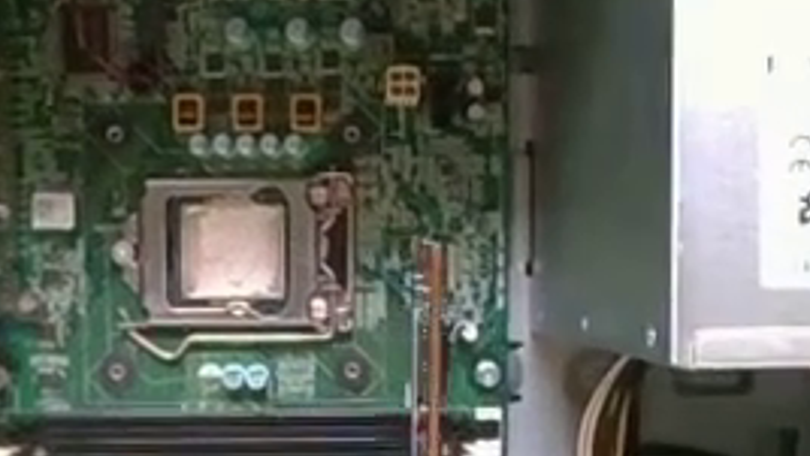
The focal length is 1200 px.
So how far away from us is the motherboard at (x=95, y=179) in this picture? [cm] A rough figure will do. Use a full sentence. The distance from the camera to the motherboard at (x=95, y=179) is 38 centimeters.
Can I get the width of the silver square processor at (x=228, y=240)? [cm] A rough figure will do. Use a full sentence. The silver square processor at (x=228, y=240) has a width of 3 centimeters.
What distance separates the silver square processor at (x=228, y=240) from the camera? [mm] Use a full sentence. The distance between the lens and the silver square processor at (x=228, y=240) is 377 millimeters.
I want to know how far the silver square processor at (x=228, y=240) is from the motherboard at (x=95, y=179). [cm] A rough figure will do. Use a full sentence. The actual distance between the silver square processor at (x=228, y=240) and the motherboard at (x=95, y=179) is close to 5 centimeters.
